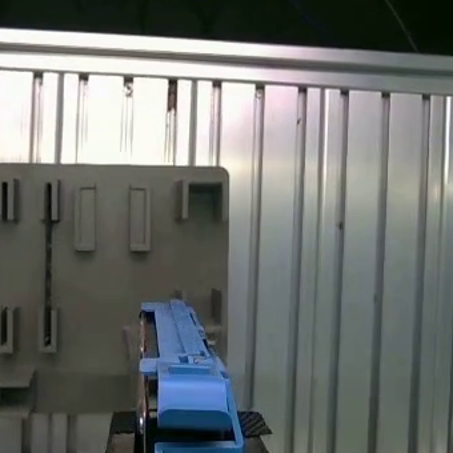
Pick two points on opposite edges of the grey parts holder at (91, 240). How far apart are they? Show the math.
True size ≈ 21.6 cm
Edge pixels: (109, 165), (109, 411)
Size in the image = 411 - 165 = 246 px
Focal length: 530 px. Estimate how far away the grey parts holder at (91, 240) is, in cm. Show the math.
Depth = focal length * true size / size in the image = 530 * 21.6 / 246 = 46.5 cm
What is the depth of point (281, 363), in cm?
48.5
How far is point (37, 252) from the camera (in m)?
0.458
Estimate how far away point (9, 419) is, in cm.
46.8
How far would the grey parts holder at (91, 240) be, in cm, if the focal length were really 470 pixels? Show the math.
Depth = focal length * true size / size in the image = 470 * 21.6 / 246 = 41.3 cm
